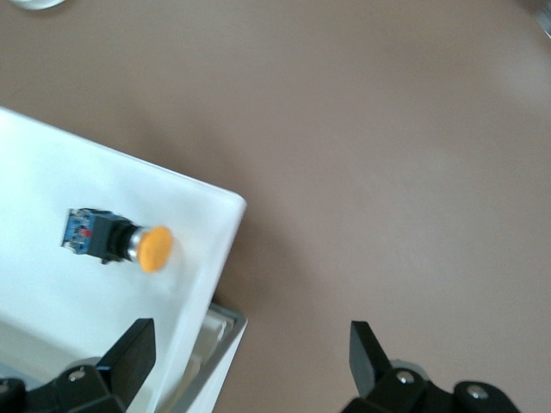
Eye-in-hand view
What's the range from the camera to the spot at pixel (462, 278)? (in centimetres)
About 44.7 centimetres.
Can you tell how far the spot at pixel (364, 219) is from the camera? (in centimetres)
About 46.7 centimetres.
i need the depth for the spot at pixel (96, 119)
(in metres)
About 0.530 metres.
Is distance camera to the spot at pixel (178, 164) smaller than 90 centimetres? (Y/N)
Y.
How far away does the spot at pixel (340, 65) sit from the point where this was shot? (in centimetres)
About 47.4 centimetres.
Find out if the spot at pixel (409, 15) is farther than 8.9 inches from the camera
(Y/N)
Y.
